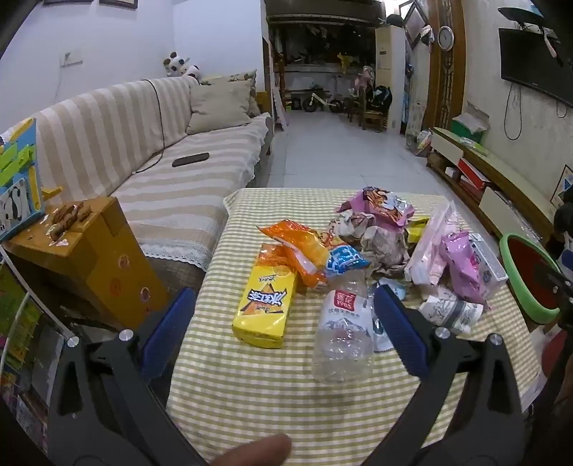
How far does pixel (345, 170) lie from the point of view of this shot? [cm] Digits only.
168.3
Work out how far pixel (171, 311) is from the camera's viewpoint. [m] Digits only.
0.079
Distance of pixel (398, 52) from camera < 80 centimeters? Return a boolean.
false
